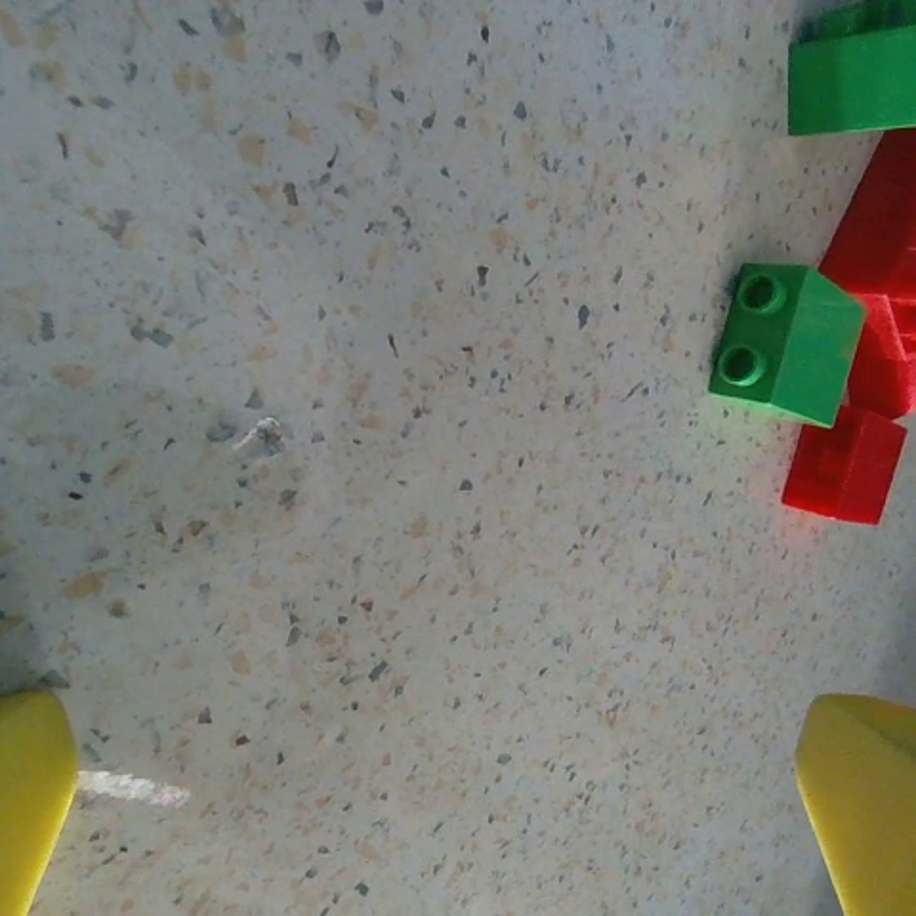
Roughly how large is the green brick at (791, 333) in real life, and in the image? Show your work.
Actual span ≈ 3.2 cm
Endpoints: (771, 409), (810, 267)
Span in the image = √((810 - 771)² + (409 - 267)²) = 147 px
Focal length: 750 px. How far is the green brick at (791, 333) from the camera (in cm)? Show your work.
Depth = focal length · actual span / span in the image = 750 · 3.2 / 147 = 16.3 cm
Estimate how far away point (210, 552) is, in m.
0.101
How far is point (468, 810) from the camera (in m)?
0.153
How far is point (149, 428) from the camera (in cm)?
9.2
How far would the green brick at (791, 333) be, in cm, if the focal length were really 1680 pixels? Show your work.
Depth = focal length · actual span / span in the image = 1680 · 3.2 / 147 = 36.6 cm
